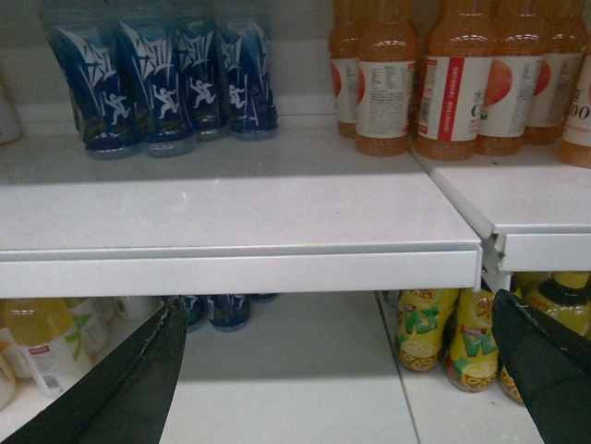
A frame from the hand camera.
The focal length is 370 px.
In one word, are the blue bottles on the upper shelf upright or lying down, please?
Upright
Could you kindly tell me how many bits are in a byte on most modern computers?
Eight bits
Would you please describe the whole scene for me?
The photo shows white shelves stocked with bottled drinks on two levels. Blue bottles and orange-coloured drinks stand on the upper level, while yellow bottles and a few others stand below. Two dark gripper fingers reach in from the lower left and right edges.
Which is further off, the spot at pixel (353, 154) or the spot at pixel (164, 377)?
spot at pixel (353, 154)
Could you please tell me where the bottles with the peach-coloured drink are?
On the upper right shelf
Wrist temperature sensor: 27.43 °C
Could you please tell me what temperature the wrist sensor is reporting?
27.43 °C
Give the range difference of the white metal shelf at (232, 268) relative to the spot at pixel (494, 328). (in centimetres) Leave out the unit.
17.8
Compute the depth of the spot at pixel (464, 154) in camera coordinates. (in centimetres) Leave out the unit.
40.2
